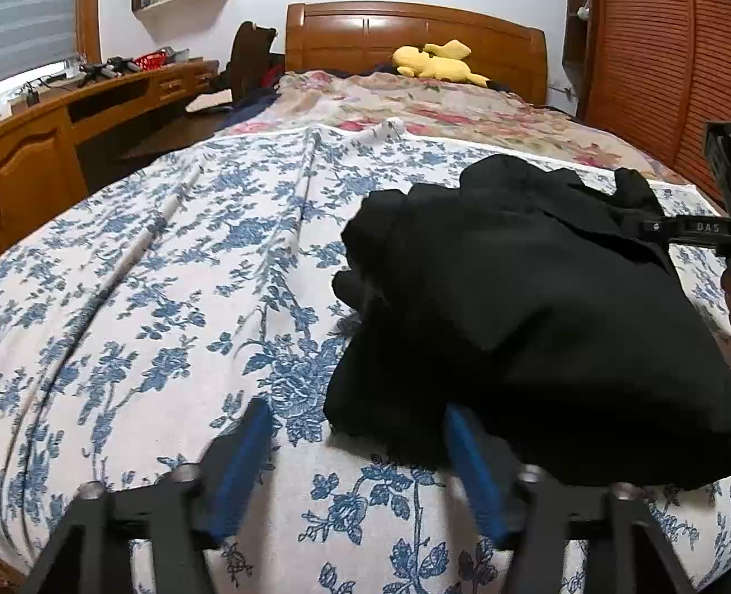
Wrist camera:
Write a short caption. A crumpled black garment lies on a bed in a bedroom, in front of a robot gripper.
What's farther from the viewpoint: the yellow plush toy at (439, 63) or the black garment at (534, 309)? The yellow plush toy.
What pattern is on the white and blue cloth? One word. Floral
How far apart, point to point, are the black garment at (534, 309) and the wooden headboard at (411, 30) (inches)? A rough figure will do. About 72 in.
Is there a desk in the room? Yes, a wooden one on the left.
